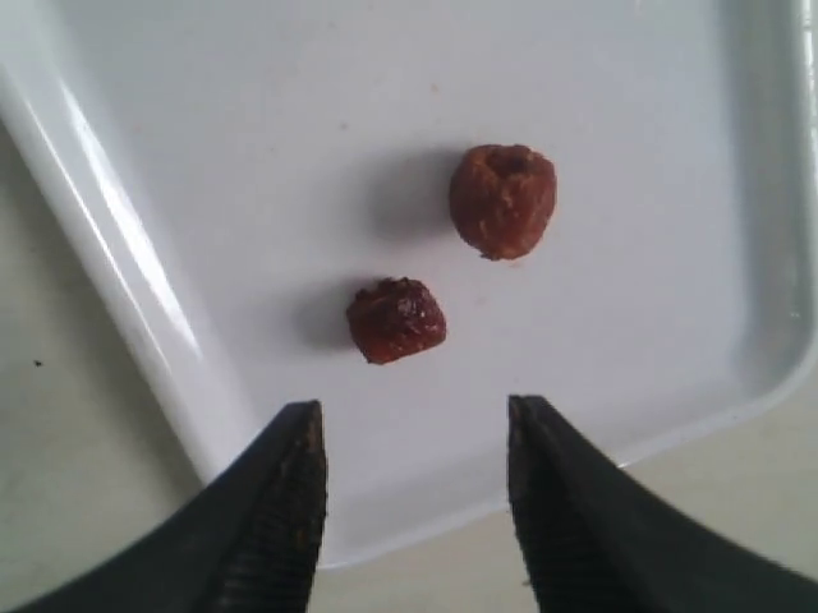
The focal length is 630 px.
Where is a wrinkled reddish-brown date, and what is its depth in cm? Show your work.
Position in the image: (396, 318)
Edge pixels: (352, 332), (436, 303)
Span in the image = √((436 - 352)² + (332 - 303)²) = 89 px
Real span ≈ 2.4 cm
Depth = focal length × real span / span in the image = 630 × 2.4 / 89 = 17.0 cm
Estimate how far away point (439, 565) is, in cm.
21.7
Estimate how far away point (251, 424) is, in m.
0.18
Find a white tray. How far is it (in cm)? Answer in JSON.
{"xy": [243, 160], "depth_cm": 15.7}
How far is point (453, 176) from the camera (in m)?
0.16
